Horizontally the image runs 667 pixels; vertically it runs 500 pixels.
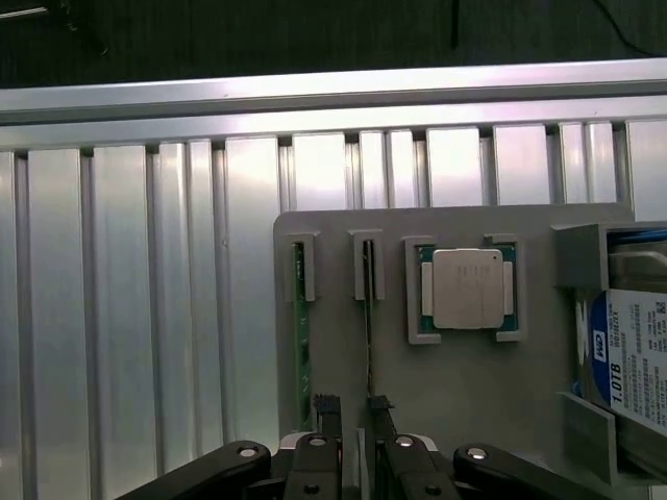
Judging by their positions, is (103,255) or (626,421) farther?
(103,255)

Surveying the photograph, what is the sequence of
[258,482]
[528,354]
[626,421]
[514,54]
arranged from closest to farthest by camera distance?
[258,482] → [626,421] → [528,354] → [514,54]

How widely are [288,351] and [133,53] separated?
1182 mm

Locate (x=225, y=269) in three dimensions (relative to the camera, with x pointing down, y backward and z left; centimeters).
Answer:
(0.8, -23.9, 6.2)

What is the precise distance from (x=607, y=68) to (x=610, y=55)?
3.801 feet

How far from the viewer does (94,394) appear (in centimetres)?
23.6

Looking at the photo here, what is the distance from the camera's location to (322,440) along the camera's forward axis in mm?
109

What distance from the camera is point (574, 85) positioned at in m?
0.243

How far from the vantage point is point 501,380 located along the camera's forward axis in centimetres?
23.1

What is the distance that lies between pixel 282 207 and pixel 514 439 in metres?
0.187

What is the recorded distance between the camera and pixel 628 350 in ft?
0.609

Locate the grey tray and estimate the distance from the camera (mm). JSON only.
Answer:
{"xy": [469, 395], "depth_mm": 230}

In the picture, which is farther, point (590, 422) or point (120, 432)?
point (120, 432)

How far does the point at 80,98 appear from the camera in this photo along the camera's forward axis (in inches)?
9.54

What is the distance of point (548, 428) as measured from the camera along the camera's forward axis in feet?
0.756

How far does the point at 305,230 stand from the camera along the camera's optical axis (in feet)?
0.769

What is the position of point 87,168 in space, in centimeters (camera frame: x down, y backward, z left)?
(-5.2, -24.5, 14.8)

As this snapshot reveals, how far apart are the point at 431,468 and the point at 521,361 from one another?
0.531 feet
